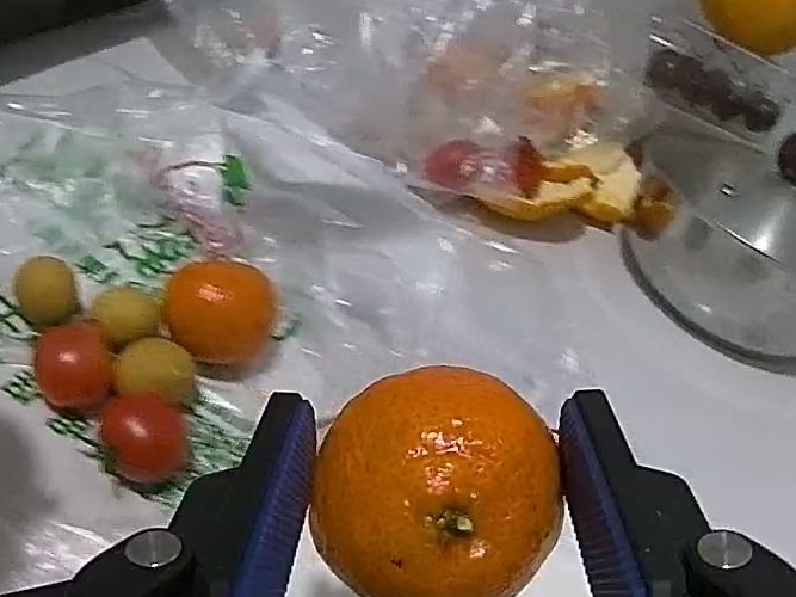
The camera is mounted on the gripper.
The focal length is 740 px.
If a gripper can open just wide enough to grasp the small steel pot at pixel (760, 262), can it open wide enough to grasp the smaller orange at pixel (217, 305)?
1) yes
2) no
1
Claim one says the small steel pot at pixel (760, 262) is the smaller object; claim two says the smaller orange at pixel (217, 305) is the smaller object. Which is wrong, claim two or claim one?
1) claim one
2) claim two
1
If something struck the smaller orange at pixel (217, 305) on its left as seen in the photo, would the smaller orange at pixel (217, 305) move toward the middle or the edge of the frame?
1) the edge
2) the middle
2
